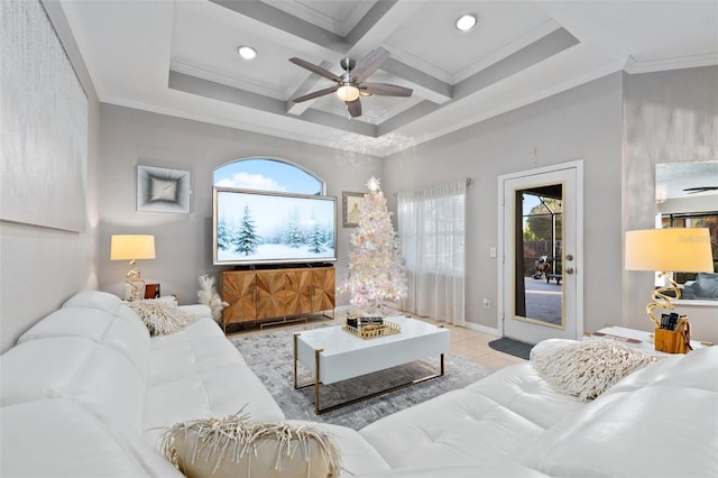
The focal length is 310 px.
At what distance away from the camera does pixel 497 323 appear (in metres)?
3.92

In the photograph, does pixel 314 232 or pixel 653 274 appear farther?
pixel 314 232

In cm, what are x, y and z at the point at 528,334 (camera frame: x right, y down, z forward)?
(197, 111, 362)

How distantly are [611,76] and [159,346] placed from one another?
443cm

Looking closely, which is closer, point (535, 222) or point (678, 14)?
point (678, 14)

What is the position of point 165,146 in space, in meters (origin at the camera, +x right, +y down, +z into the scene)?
(-2.44, -1.17, 3.92)

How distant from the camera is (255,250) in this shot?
4.27m

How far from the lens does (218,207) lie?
4.01 meters

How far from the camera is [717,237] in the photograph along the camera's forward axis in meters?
2.57

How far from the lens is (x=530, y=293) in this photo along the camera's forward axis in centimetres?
365

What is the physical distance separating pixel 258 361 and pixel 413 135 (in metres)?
3.81

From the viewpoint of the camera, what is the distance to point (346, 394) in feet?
7.85

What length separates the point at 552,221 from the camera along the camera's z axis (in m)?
3.44

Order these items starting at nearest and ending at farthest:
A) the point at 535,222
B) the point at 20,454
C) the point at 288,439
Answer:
the point at 20,454
the point at 288,439
the point at 535,222

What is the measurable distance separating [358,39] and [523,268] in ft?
10.00

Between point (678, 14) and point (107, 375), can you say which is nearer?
point (107, 375)

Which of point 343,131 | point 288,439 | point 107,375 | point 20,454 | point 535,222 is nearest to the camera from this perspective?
point 20,454

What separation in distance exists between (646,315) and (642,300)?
141 millimetres

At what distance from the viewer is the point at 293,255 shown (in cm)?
459

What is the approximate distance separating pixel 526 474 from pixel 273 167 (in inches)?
193

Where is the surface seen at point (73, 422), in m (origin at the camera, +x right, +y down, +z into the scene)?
(-0.55, 0.35, 0.60)

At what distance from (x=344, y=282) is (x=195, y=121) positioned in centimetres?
298

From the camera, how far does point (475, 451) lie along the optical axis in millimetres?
1132
